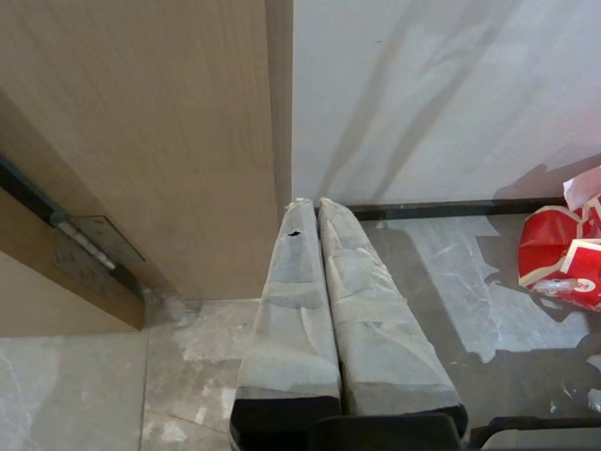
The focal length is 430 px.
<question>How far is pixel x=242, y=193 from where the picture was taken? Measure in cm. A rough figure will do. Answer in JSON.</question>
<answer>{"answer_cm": 41}</answer>
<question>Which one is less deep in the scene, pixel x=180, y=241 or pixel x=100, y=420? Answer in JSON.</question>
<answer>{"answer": "pixel x=180, y=241"}</answer>
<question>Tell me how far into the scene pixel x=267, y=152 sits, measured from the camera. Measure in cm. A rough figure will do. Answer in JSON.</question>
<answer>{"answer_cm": 35}</answer>
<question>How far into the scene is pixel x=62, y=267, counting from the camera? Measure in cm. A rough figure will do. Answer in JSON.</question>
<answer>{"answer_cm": 47}</answer>
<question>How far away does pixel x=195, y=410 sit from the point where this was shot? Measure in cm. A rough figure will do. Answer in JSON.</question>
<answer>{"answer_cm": 69}</answer>
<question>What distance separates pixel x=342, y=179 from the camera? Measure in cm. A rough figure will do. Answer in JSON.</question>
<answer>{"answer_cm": 72}</answer>
